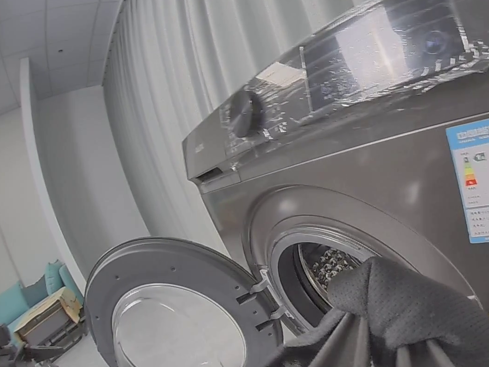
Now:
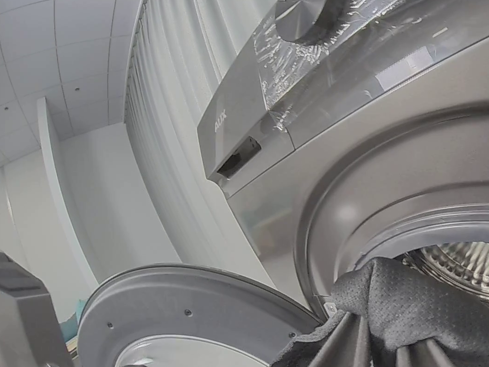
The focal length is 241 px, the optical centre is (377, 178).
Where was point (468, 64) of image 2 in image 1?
[309, 168]
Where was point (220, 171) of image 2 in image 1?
[197, 178]
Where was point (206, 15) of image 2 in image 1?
[192, 2]
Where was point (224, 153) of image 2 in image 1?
[201, 169]
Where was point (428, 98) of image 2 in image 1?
[295, 177]
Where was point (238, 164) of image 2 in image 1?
[210, 176]
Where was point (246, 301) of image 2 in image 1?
[210, 264]
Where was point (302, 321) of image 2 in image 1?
[245, 280]
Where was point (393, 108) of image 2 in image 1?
[283, 177]
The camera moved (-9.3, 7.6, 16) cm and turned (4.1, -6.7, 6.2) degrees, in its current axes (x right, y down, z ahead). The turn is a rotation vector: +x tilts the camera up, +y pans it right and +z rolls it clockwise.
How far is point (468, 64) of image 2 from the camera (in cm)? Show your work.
In image 1: (309, 168)
Lens distortion: too large to triangulate
Depth: about 11.6 cm
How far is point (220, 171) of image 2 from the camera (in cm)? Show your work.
In image 1: (197, 178)
Lens distortion: too large to triangulate
Depth: about 29.9 cm
